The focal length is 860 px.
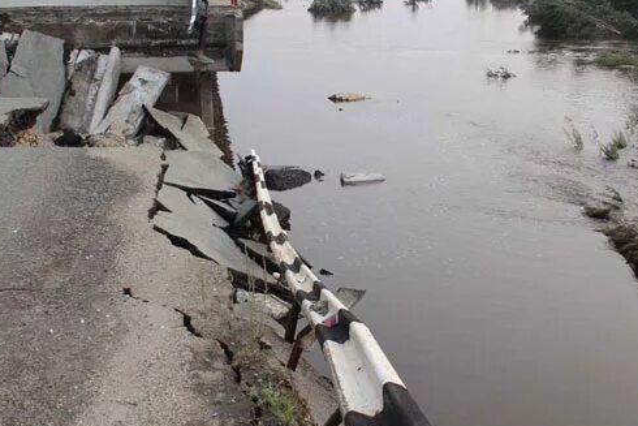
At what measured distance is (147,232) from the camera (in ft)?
18.2

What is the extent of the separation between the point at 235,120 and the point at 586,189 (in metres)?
8.38

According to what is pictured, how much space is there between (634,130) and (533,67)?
11.0 m

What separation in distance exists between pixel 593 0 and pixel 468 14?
14.1 metres

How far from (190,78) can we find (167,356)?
10.0m

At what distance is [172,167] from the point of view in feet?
25.1

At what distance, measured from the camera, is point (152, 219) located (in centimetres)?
588

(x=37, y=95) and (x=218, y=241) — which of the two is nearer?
(x=218, y=241)

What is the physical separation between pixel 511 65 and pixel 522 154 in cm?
1299

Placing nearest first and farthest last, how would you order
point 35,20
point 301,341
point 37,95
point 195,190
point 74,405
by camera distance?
point 74,405
point 301,341
point 195,190
point 37,95
point 35,20

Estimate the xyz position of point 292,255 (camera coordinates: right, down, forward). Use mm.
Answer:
(-209, 334, 6614)

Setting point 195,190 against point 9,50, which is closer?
point 195,190

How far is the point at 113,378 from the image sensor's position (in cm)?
360

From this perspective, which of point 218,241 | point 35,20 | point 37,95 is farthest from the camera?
point 35,20

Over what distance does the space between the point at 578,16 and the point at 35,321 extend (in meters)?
35.7

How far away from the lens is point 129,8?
50.1 feet

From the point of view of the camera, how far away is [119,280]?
4.67 meters

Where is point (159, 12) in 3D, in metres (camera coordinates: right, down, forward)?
(-2.73, -3.42, 14.70)

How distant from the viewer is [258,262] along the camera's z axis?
22.9 ft

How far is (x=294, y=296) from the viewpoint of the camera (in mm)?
5417

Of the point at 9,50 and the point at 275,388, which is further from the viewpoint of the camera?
the point at 9,50

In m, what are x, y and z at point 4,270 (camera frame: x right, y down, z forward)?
(-1.74, 0.32, 4.67)

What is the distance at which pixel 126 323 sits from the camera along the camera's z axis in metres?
4.15
